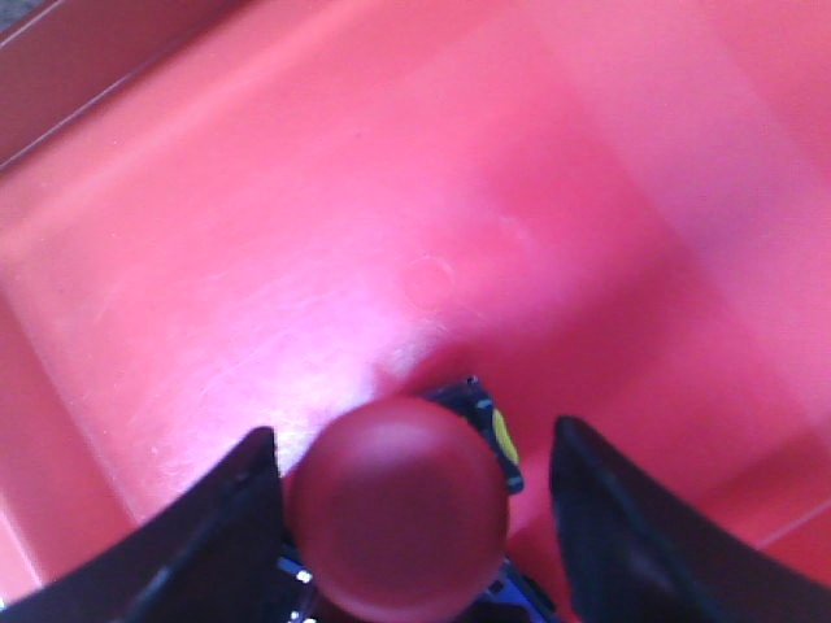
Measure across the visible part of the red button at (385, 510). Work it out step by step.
Actual span ≈ 3.8 cm
Edges: (286, 510), (508, 510)
Apparent span = 508 - 286 = 222 px
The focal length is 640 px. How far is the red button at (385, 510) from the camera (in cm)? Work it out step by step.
Depth = focal length · actual span / apparent span = 640 · 3.8 / 222 = 11.0 cm
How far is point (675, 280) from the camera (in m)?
0.18
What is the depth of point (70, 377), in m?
0.20
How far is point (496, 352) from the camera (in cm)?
18.2
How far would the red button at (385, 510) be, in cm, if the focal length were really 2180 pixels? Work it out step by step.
Depth = focal length · actual span / apparent span = 2180 · 3.8 / 222 = 37.3 cm
